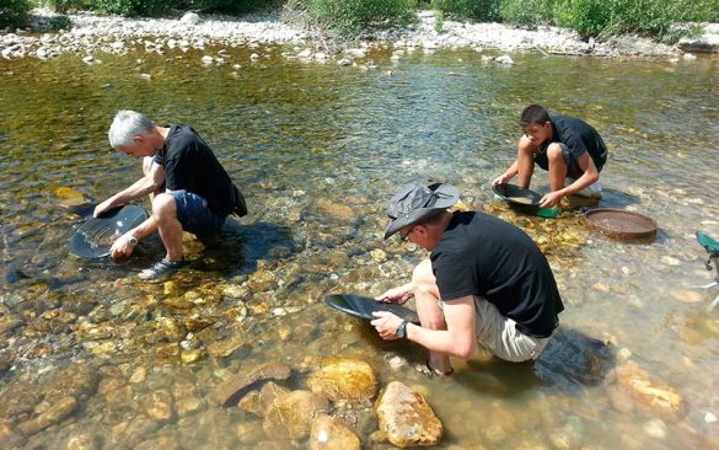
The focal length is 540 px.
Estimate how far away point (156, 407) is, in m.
3.646
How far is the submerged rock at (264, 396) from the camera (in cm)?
371.8
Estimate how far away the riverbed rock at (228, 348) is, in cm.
425.0
